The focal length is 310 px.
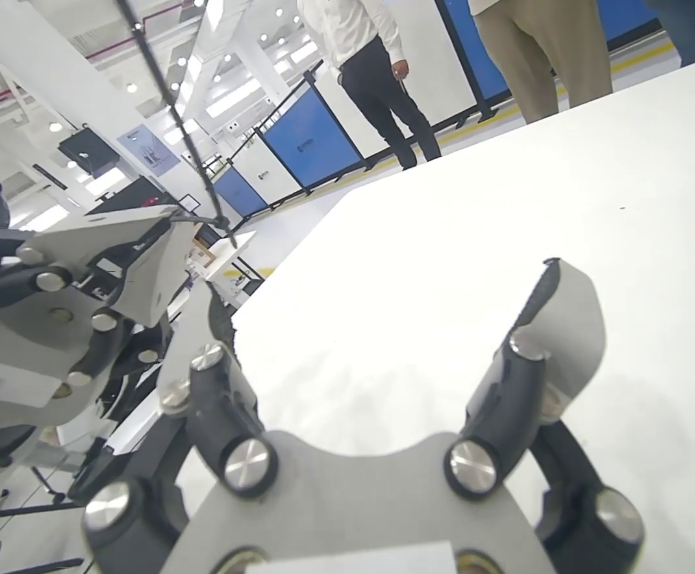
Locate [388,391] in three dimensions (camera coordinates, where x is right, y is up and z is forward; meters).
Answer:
(0.036, -0.081, 0.235)

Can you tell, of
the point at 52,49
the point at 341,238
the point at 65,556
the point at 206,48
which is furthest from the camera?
the point at 206,48

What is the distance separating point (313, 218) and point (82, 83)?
11.958 ft

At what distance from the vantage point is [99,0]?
383.3 cm

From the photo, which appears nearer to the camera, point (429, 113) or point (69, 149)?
point (429, 113)

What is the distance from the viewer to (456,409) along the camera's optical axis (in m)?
0.189

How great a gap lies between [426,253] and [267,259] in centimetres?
292.7

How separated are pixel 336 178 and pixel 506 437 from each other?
377.0 cm

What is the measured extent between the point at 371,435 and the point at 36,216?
20.674 feet

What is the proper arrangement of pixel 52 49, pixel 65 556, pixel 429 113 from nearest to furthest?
1. pixel 65 556
2. pixel 429 113
3. pixel 52 49

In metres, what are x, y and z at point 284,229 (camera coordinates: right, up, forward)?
(-0.700, 0.716, 3.492)

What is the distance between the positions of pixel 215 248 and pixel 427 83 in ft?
6.723

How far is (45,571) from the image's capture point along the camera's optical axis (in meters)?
1.626

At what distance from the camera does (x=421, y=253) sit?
335 millimetres

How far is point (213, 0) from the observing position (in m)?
4.278

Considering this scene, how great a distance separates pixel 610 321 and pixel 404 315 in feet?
0.512

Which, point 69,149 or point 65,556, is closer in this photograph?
point 65,556

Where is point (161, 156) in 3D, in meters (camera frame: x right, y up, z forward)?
(-2.777, 1.998, 4.473)

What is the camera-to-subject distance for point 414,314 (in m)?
0.275

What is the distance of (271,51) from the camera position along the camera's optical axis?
5.016 m

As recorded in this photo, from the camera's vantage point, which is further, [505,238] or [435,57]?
[435,57]

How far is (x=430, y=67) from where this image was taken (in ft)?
6.796

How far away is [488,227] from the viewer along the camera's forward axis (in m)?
0.289
